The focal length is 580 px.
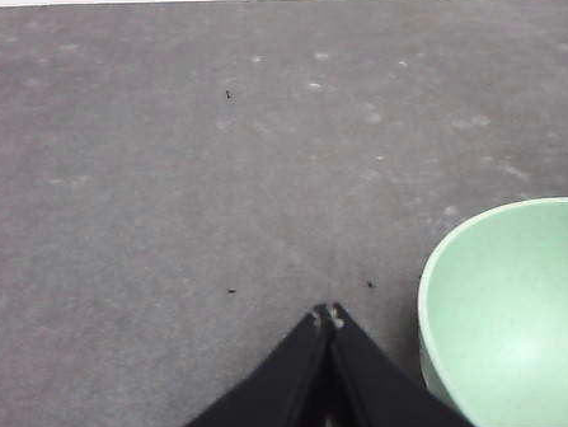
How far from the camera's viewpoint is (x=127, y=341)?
285 mm

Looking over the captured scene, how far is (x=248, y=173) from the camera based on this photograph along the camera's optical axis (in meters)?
0.401

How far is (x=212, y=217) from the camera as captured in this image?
1.185ft

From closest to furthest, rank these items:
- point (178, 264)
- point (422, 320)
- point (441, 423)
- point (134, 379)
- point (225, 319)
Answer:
point (441, 423)
point (422, 320)
point (134, 379)
point (225, 319)
point (178, 264)

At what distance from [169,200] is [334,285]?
0.131 metres

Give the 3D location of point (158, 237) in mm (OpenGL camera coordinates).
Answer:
(-74, -14, -348)

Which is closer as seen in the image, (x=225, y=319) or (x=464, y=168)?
(x=225, y=319)

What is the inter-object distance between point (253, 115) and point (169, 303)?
215 millimetres

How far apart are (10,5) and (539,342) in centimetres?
69.8

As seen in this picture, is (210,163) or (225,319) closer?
(225,319)

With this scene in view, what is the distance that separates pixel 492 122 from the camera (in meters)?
0.452

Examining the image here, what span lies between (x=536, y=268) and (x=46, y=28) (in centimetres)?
58.4

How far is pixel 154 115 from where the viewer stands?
474 mm

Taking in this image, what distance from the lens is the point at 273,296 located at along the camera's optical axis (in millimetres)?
304

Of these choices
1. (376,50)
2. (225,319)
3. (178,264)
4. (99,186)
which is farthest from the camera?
(376,50)

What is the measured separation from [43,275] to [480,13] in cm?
57.3

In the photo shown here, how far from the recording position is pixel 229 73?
0.542m

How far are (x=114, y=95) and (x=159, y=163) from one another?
0.124m

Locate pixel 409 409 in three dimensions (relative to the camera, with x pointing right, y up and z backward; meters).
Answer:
(0.018, -0.029, -0.083)

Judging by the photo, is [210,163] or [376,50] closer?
[210,163]

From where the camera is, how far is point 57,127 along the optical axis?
0.461 meters

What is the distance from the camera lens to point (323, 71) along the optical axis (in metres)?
0.543

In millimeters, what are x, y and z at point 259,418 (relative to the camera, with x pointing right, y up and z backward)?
(-3, -29, -83)
